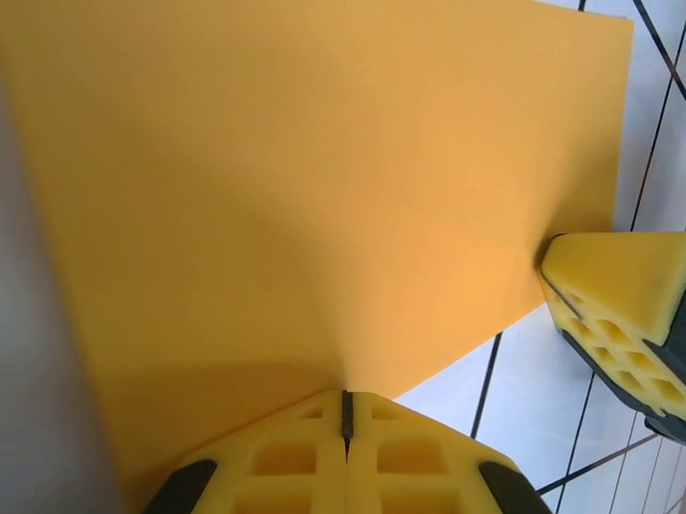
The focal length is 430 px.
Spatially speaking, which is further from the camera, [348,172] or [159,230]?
[348,172]

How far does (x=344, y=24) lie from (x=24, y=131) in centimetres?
5.6

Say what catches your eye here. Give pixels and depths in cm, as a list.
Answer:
- sheet [311, 182]: 8.1 cm

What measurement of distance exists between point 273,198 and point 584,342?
13.2 centimetres

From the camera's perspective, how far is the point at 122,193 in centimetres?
6.1

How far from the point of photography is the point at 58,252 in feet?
0.186

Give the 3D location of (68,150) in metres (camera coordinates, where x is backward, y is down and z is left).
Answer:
(-0.055, -0.014, 0.036)

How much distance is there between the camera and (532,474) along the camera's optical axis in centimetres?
17.7

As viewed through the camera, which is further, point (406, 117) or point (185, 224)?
point (406, 117)

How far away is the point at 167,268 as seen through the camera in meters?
0.067

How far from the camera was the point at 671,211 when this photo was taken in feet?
0.773

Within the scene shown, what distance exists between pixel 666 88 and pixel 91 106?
9.29 inches

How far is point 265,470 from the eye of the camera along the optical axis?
72 mm

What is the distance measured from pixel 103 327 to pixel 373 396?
0.173ft

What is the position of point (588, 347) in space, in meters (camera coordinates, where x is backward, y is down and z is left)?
(-0.151, 0.032, -0.089)

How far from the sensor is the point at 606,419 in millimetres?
228

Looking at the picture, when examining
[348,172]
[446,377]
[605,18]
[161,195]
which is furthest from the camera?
[605,18]

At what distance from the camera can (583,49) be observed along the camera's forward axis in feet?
0.452
